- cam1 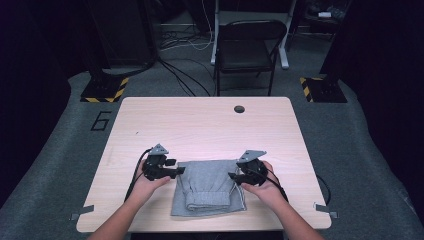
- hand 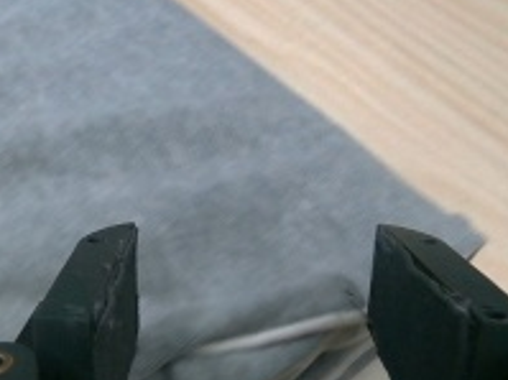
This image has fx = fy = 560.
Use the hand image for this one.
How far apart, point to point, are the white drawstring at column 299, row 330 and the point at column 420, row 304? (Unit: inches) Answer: ~1.1 inches
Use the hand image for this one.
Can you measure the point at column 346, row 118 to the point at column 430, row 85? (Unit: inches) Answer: ~1.4 inches
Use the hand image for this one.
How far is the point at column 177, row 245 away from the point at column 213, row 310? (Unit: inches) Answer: ~0.7 inches
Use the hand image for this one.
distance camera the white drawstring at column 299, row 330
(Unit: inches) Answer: ~4.0 inches
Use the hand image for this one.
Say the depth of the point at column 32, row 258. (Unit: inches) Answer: ~4.2 inches
